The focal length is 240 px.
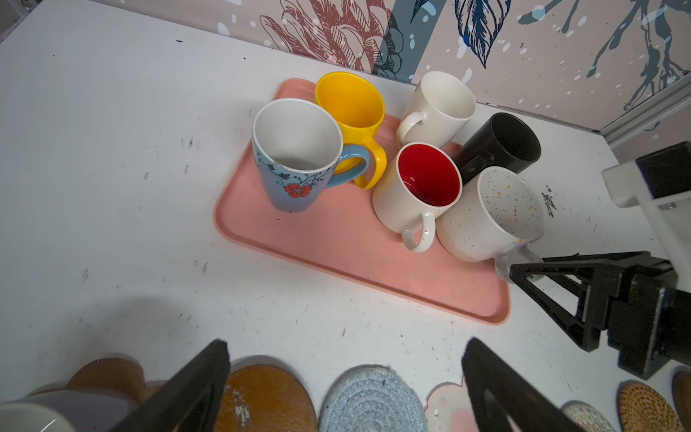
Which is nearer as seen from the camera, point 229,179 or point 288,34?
point 229,179

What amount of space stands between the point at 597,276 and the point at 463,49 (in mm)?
449

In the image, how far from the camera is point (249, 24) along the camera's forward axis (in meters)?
0.42

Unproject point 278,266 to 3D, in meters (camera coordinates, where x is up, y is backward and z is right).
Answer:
(-0.052, -0.273, -0.075)

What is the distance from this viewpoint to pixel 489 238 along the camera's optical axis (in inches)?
10.56

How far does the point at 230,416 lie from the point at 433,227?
0.25m

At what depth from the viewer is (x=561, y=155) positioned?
0.52 meters

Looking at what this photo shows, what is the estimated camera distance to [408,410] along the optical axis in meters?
0.24

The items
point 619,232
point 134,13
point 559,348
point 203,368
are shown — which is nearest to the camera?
point 203,368

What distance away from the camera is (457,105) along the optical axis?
1.102ft

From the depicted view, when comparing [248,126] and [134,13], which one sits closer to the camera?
[248,126]

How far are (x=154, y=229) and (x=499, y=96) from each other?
68.2cm

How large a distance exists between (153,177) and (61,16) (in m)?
0.28

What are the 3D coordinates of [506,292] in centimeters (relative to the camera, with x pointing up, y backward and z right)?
(-9.5, -32.7, 21.4)

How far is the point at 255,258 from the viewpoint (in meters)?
0.27

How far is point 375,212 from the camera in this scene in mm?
331

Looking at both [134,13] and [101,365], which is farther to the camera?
[134,13]

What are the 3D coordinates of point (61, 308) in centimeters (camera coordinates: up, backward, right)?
(-7.5, -21.1, -24.7)

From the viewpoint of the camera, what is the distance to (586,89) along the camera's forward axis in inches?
21.40

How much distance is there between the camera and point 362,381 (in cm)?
24.5

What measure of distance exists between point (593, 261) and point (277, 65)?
1.505 ft

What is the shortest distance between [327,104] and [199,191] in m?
0.18

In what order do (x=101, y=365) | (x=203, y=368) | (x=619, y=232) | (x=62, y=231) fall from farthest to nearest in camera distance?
(x=619, y=232), (x=62, y=231), (x=101, y=365), (x=203, y=368)
